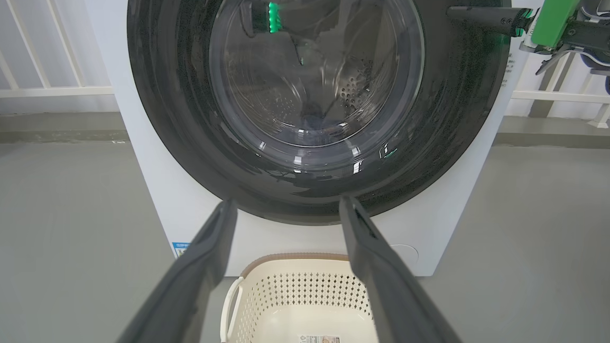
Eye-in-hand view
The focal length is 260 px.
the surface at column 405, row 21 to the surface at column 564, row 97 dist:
1395 mm
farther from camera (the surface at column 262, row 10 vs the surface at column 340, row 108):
the surface at column 340, row 108
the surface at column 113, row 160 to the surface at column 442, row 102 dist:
1168 mm
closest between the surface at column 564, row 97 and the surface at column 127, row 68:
the surface at column 127, row 68
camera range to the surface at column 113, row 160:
1000 mm
